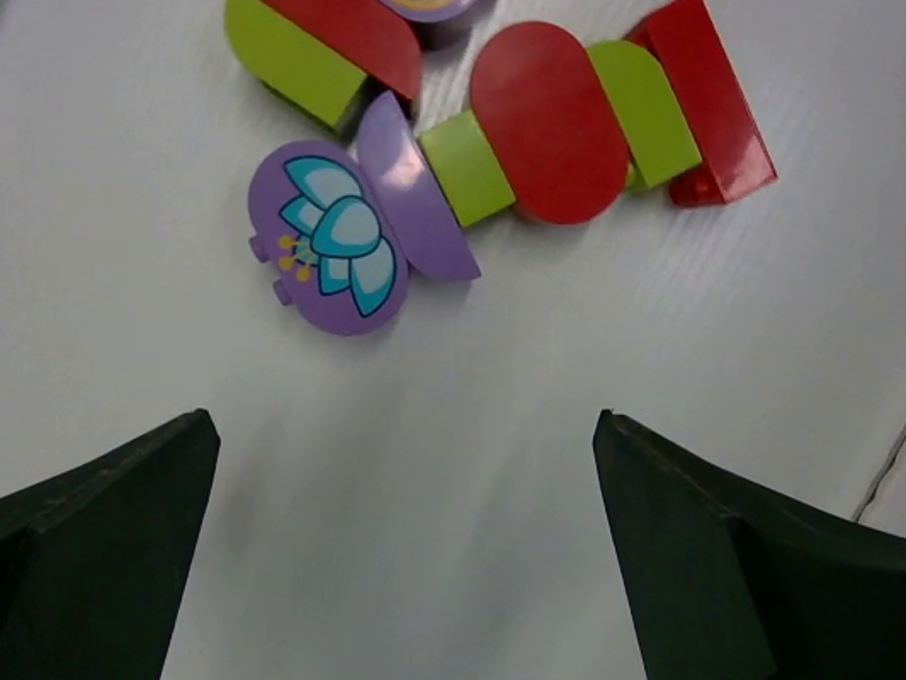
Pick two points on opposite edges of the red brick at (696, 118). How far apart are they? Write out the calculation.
Physical span ≈ 6.2 cm
Edge pixels: (652, 12), (731, 202)
Apparent span = sqrt((731 - 652)^2 + (202 - 12)^2) = 206 px
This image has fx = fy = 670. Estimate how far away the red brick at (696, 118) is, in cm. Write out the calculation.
Depth = focal length * physical span / apparent span = 670 * 6.2 / 206 = 20.2 cm
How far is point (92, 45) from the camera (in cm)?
22.6
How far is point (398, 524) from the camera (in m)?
0.253
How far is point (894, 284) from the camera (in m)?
0.243
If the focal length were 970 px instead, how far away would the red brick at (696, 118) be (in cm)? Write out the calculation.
Depth = focal length * physical span / apparent span = 970 * 6.2 / 206 = 29.2 cm
